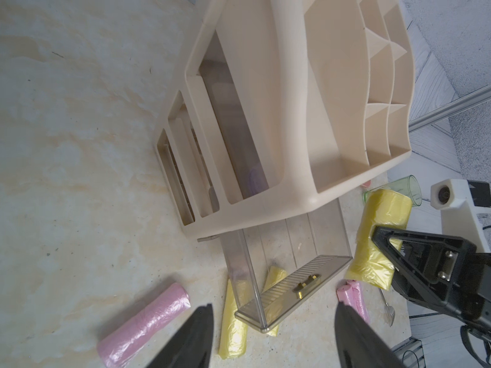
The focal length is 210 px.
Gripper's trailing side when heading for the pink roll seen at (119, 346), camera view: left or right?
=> Right
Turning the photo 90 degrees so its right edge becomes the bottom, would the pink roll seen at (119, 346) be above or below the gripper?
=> Above
